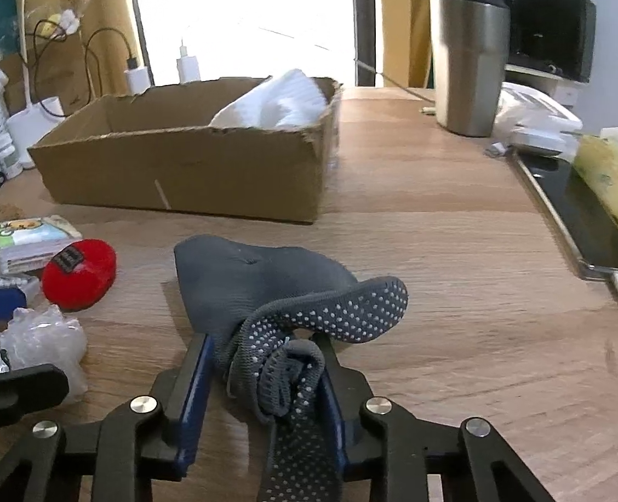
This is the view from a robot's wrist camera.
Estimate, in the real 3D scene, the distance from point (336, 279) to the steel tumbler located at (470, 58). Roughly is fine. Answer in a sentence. The distance separating point (336, 279) and the steel tumbler located at (470, 58) is roughly 29 cm.
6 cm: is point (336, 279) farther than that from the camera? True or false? True.
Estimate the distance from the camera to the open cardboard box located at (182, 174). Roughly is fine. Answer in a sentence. From the viewpoint of this photo, the open cardboard box located at (182, 174) is 21 cm away.
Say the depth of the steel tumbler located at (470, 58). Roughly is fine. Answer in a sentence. Looking through the camera, the steel tumbler located at (470, 58) is about 27 cm away.
